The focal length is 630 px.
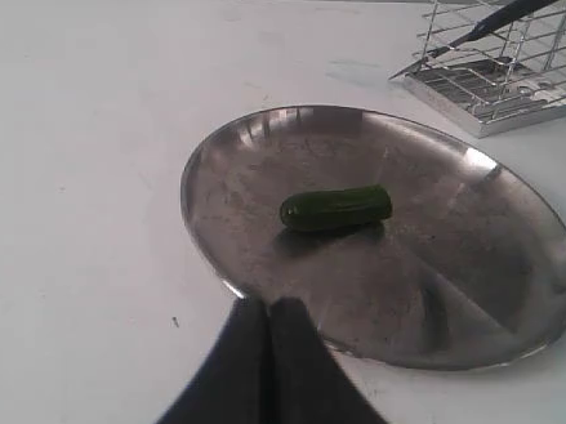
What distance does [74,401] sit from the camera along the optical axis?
28.6 centimetres

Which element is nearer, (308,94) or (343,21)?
(308,94)

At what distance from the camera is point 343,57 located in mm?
645

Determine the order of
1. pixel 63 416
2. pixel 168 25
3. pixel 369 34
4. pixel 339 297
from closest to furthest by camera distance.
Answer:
pixel 63 416, pixel 339 297, pixel 168 25, pixel 369 34

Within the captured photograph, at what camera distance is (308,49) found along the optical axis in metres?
0.644

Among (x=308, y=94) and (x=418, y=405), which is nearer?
(x=418, y=405)

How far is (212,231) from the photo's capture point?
38.8 centimetres

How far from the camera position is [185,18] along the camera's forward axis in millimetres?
655

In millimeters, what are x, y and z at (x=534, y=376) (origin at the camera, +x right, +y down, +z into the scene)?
(132, 86, 348)

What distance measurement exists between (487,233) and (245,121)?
0.190 meters

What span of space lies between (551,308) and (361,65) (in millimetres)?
333

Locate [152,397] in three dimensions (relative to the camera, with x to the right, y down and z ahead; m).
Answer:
(-0.060, 0.084, 0.294)

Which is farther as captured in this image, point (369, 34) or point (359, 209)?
point (369, 34)

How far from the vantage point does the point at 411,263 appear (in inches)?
15.77

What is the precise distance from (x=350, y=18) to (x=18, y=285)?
1.740 feet

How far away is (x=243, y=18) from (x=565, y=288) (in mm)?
437

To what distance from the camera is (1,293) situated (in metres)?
0.325

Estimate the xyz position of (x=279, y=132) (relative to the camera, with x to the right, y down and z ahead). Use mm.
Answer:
(-3, -62, 487)

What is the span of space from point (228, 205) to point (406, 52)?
1.185 ft

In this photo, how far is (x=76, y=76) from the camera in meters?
0.518

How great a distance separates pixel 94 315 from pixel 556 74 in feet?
1.949

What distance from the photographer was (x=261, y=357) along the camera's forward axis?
9.4cm

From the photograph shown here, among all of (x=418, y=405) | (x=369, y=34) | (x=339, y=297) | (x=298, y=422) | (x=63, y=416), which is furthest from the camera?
(x=369, y=34)
